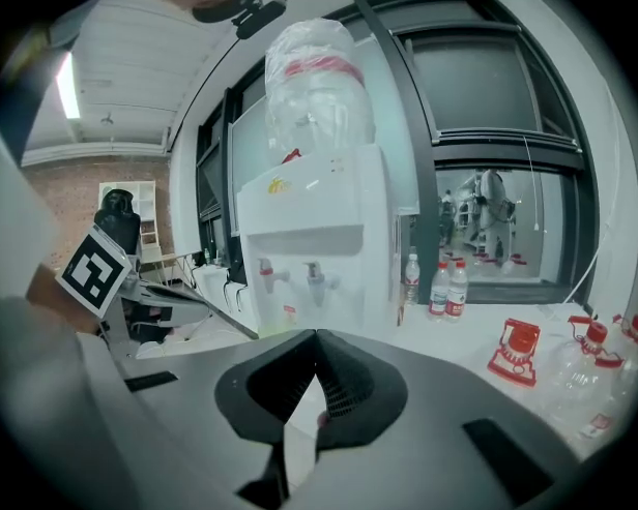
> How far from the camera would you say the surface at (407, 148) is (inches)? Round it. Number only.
23
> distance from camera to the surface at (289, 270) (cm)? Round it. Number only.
30
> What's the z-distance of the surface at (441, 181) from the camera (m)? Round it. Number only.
0.62
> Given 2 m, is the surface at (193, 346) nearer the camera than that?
yes
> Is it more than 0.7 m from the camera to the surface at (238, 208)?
no
